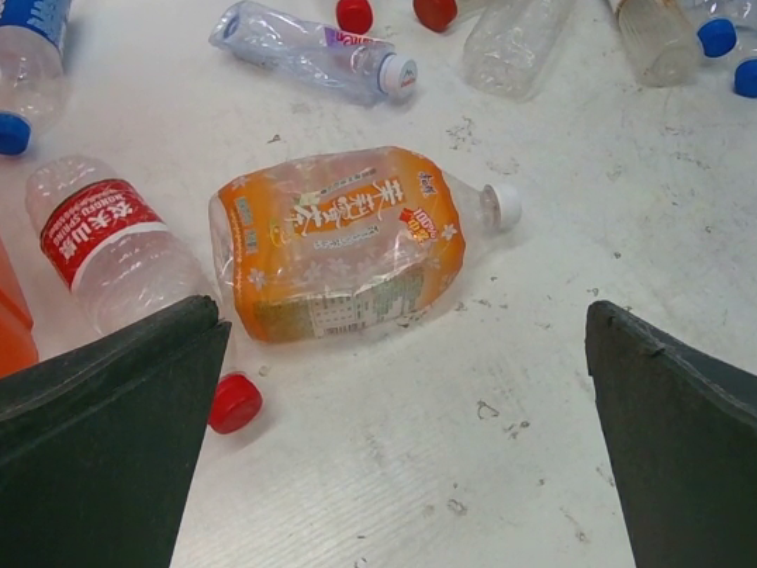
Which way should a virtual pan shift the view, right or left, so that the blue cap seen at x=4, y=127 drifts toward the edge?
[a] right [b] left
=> a
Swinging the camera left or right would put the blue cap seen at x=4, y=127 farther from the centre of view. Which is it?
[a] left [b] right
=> b
